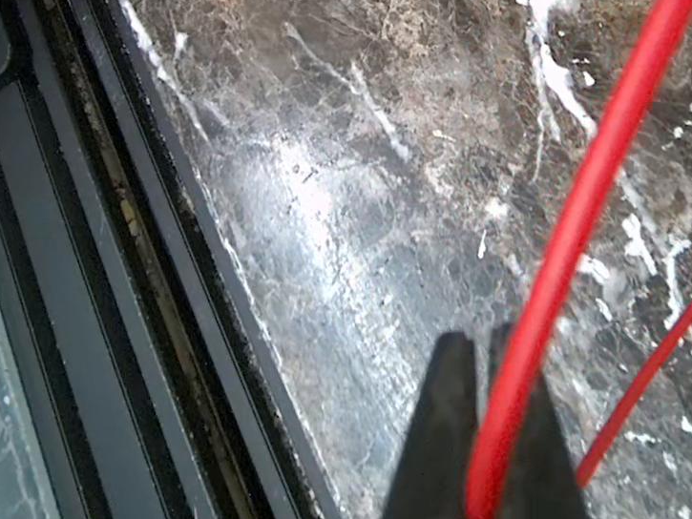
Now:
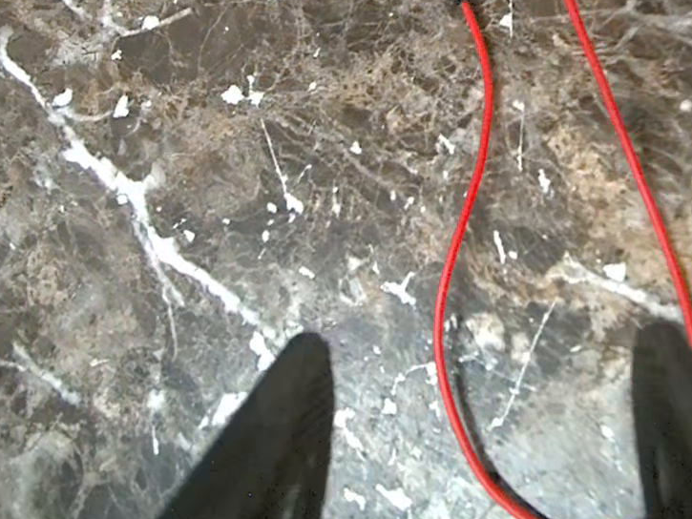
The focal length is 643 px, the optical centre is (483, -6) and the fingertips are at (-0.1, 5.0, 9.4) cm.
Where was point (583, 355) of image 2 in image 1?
out of view
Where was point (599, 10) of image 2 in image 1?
out of view
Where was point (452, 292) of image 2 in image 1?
out of view
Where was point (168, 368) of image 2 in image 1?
[520, 188]
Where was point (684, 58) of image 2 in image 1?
out of view
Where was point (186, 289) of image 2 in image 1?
[567, 128]
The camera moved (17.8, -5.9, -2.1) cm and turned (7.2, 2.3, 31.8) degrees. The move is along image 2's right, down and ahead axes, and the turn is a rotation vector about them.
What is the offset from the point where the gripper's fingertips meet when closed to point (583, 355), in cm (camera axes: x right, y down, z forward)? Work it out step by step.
In image 1: out of view, so can't triangulate
Estimated depth: about 21.5 cm
Right of the camera: about 3.3 cm
Down from the camera: about 11.3 cm
From the fingertips = (right, down, depth) - fingertips = (3.3, 11.3, 21.5) - (-0.1, 5.0, 9.4) = (3.4, 6.3, 12.1) cm
Between the fingers? no
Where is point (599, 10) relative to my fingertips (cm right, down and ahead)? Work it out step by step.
In image 1: out of view, so can't triangulate
Estimated depth: about 24.4 cm
Right of the camera = (x - centre x) * depth / focal length = (599 - 483) * 24.4 / 643 = 4.4 cm
Down from the camera = (y - centre y) * depth / focal length = (10 - (-6)) * 24.4 / 643 = 0.6 cm
From the fingertips = (right, down, depth) - fingertips = (4.4, 0.6, 24.4) - (-0.1, 5.0, 9.4) = (4.5, -4.4, 15.0) cm
Between the fingers? no
